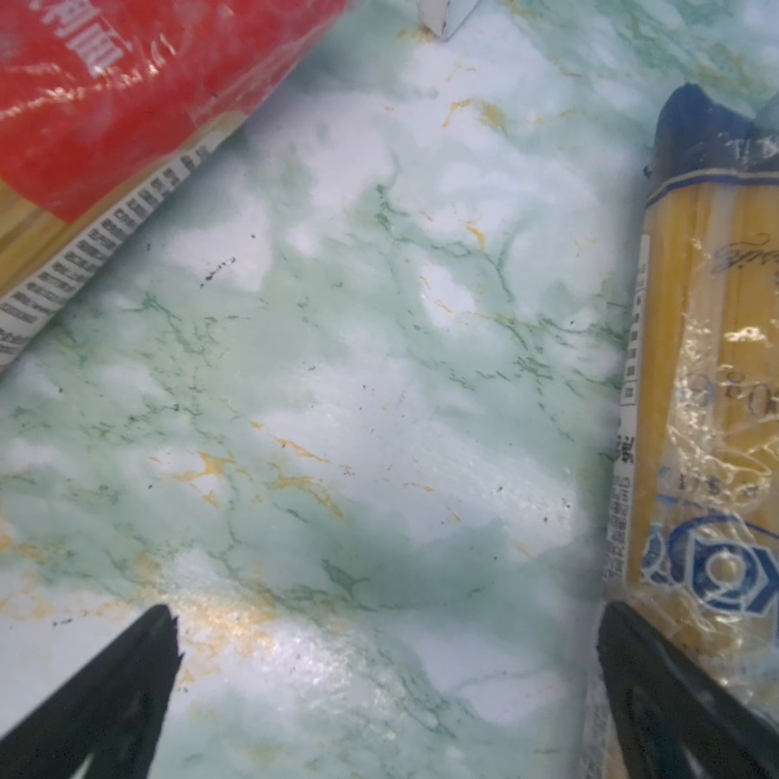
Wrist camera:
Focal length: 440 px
offset to the spaghetti bag seen at (778, 193), gripper frame ... right: 11 centimetres, up: 8 centimetres and forward: 7 centimetres
